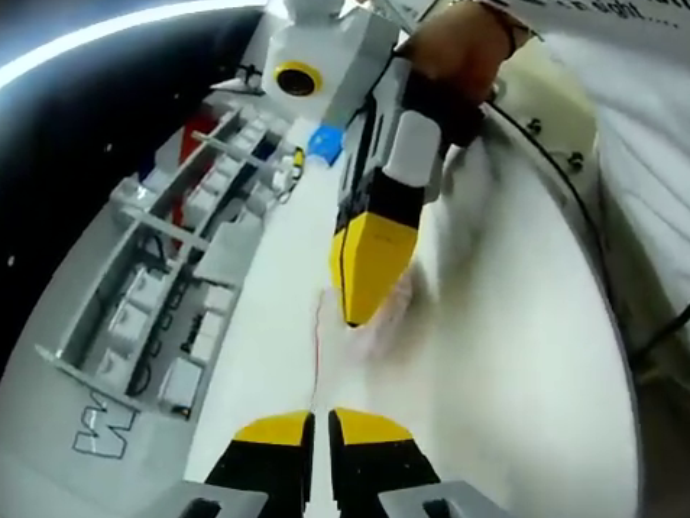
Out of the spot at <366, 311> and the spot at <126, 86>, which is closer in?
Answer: spot at <366, 311>
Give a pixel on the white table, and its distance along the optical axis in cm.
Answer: <502, 408>, 10.0 cm
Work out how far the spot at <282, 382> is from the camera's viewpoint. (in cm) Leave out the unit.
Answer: 33.8
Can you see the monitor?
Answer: no
